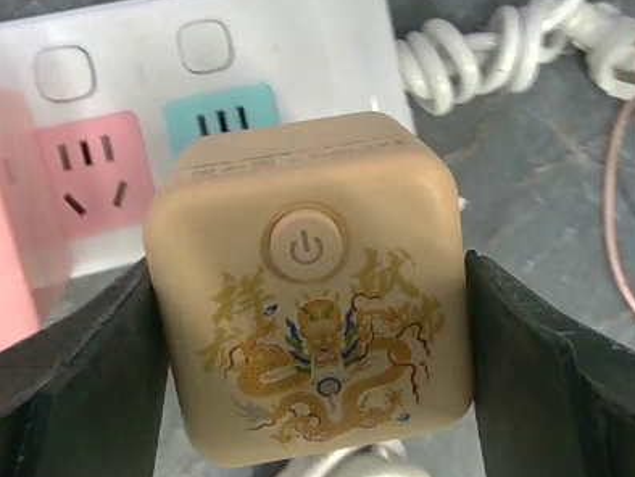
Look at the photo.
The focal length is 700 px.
Prompt: In a depth map coloured red for near and blue for far, would the tan cube plug be bluer than the white power strip?
Response: No

Prompt: Scanning the photo from top to bottom, do you reach the tan cube plug after the white power strip?
Response: Yes

